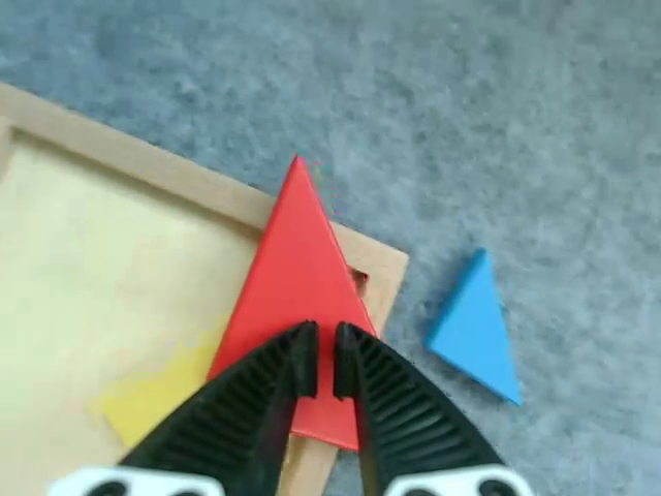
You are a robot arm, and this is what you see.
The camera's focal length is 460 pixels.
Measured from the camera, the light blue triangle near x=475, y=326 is 14.3 centimetres away.
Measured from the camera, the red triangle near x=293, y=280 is 13.3 centimetres away.
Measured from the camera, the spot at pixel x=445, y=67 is 15.0 centimetres away.
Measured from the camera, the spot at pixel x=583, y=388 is 15.7 centimetres away.
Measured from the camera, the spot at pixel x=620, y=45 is 15.6 centimetres away.
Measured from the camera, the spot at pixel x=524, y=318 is 15.4 centimetres away.
